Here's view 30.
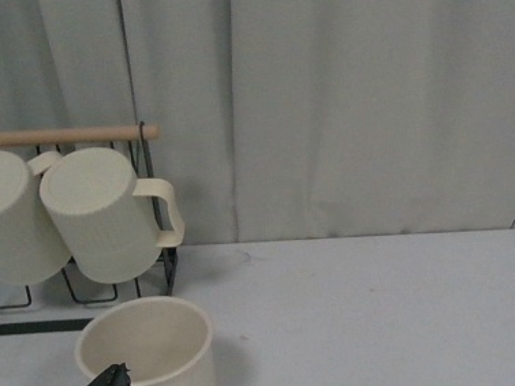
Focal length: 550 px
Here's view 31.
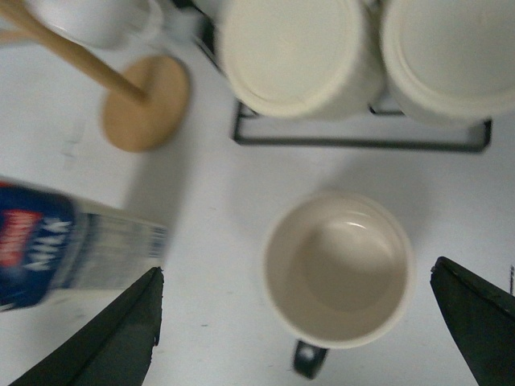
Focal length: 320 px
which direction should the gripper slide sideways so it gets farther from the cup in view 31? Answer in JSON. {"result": "left"}
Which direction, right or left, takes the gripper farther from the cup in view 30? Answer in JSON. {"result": "right"}
